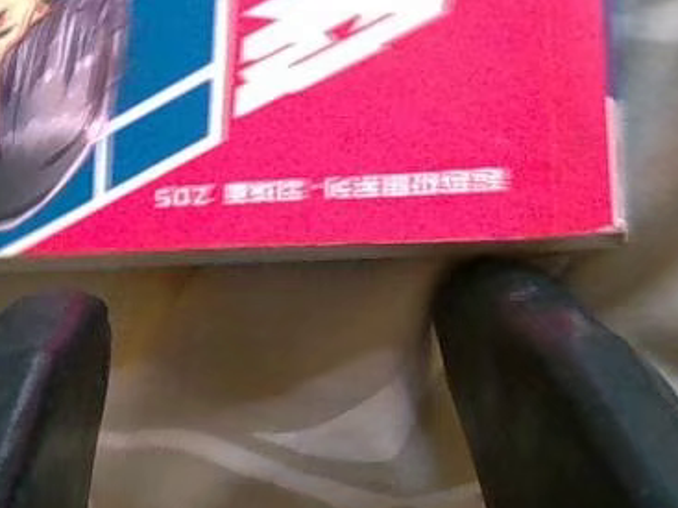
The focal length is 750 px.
Estimate depth: the spot at pixel column 630, row 139. Reply in plain English. Answer: Roughly 97 millimeters.
What distance is the spot at pixel column 494, row 228 from the camera at? Reply in plain English. Answer: Close to 90 millimeters.
depth from camera for the spot at pixel column 326, row 80
Reply in plain English. Answer: Depth: 100 millimeters.
